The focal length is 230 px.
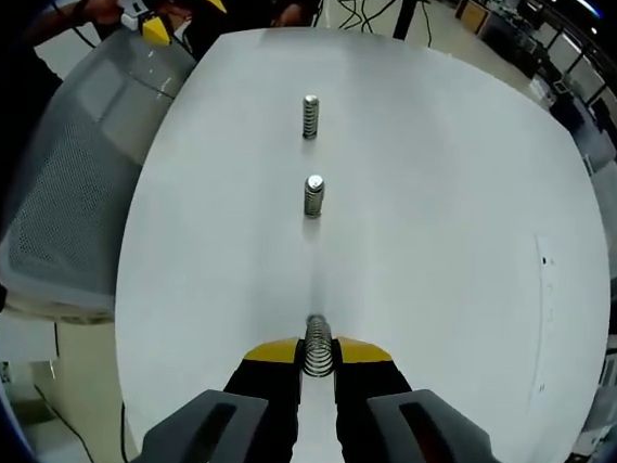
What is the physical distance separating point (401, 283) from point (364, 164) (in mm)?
131

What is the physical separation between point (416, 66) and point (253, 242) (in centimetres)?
42.3

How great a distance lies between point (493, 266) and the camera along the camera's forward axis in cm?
20.6

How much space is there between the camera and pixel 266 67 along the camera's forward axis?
293 mm

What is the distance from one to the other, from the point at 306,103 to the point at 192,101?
20.2 centimetres

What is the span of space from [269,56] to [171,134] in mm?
210

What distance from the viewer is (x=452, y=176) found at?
0.24 meters

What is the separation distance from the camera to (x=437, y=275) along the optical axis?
0.666ft

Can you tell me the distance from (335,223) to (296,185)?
55mm

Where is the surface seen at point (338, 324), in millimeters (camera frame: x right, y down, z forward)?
(27, 82, 189)

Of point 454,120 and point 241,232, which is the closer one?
point 241,232

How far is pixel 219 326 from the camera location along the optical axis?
186mm

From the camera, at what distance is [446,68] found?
0.33 meters

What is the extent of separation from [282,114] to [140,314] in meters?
0.28

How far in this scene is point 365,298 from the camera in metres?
0.20

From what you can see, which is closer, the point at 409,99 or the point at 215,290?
the point at 215,290

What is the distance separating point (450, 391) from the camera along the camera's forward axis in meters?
0.17

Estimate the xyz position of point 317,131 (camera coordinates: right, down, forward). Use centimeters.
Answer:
(1.0, -11.6, 24.8)

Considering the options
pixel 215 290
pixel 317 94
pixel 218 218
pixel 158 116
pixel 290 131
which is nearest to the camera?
pixel 215 290

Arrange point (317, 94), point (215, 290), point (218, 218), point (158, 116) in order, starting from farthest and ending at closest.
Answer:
point (158, 116) → point (317, 94) → point (218, 218) → point (215, 290)

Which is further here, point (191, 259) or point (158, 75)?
point (158, 75)

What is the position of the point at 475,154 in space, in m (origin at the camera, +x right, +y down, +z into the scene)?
(0.239, -0.114, 0.254)

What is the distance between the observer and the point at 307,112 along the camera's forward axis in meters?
0.20
